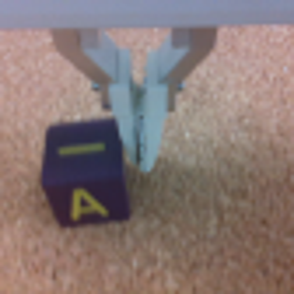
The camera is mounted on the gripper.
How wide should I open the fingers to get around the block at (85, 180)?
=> 1.2 inches
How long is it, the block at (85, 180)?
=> 1.8 inches
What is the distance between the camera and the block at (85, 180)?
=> 6.0 inches
